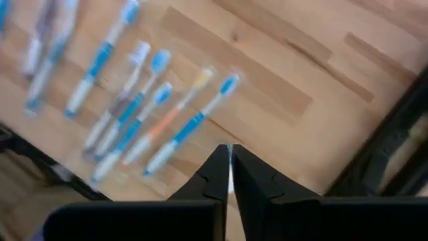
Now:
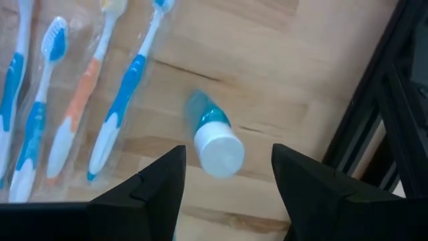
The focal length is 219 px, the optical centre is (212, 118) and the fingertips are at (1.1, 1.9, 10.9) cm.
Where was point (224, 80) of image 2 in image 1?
[241, 140]
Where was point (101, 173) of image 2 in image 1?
[152, 173]
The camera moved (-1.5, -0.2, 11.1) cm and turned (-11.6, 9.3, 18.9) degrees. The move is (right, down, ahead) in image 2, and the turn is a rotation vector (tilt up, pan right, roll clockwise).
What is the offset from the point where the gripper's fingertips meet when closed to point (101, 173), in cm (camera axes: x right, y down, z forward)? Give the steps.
Same point in image 1: (152, 173)
Lens distortion: small
Without the rotation = (152, 173) rotated by (11.6, -9.3, -18.9) degrees = (130, 152)
Disparity in x = 130 - 101 = 29 px
Pixels from centre = 130 - 212 = -82 px
Depth = (focal length * move right - pixels from centre * move ahead) / disparity = (219 * (-1.5) - (-82) * 11.1) / 29 = (-328.5 - (-910.2)) / 29 = 581.7 / 29 = 20.1 cm
Right of the camera ~ -10.4 cm
Down from the camera ~ 5.1 cm
From the fingertips = (right, down, depth) - fingertips = (-10.4, 5.1, 20.1) - (1.1, 1.9, 10.9) = (-11.5, 3.2, 9.2) cm
Between the fingers? no
